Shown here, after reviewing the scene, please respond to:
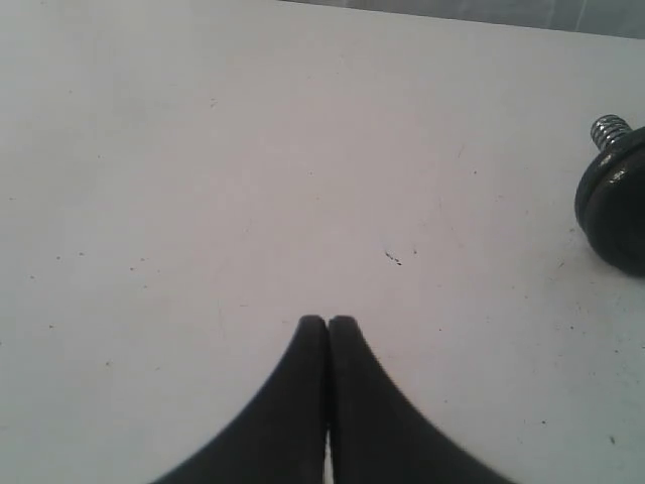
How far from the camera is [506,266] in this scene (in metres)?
0.30

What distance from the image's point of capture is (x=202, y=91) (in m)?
0.47

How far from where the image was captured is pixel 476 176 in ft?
1.24

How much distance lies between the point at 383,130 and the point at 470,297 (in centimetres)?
18.9

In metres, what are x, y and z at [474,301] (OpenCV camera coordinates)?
(0.087, 0.047, 0.282)

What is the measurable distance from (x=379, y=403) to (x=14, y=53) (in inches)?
22.61

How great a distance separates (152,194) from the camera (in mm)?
344

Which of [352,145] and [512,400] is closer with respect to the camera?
[512,400]

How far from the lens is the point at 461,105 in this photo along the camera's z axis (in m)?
0.47

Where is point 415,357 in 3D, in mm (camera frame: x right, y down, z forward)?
(48, 70, 252)

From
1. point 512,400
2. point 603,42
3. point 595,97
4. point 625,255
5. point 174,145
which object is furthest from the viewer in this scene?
point 603,42

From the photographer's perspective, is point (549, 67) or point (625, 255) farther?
point (549, 67)

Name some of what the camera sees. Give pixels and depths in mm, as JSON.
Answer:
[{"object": "black plate", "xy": [613, 202], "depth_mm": 288}, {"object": "bench", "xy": [202, 182], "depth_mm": 356}, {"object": "dumbbell bar", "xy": [609, 131], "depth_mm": 342}]

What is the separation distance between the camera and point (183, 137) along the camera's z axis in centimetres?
40.1

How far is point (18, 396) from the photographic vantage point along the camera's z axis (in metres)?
0.23

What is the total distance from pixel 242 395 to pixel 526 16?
0.62 m

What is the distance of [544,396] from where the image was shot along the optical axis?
0.24 meters

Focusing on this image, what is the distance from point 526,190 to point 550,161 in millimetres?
51
